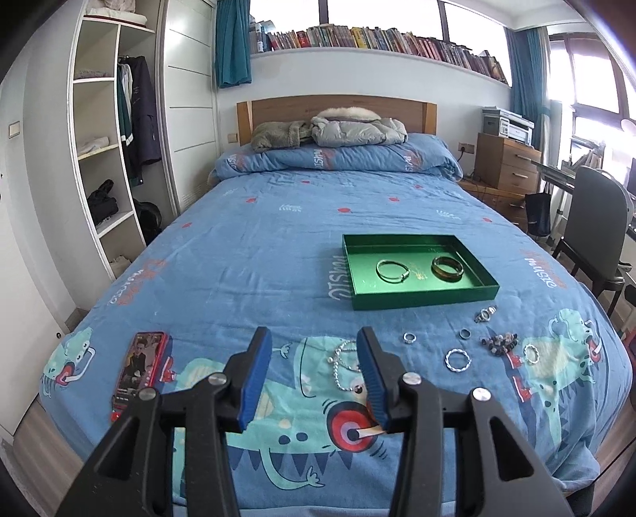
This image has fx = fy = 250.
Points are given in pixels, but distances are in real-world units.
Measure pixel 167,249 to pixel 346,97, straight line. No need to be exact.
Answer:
1.6 m
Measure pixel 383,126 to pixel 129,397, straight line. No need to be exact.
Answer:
1.7 m
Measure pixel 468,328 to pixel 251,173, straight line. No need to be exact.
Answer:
1.4 m
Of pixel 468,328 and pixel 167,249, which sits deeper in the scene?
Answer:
Pixel 167,249
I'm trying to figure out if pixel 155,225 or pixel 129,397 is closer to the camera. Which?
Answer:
Pixel 129,397
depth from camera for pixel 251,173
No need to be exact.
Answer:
1.4 m
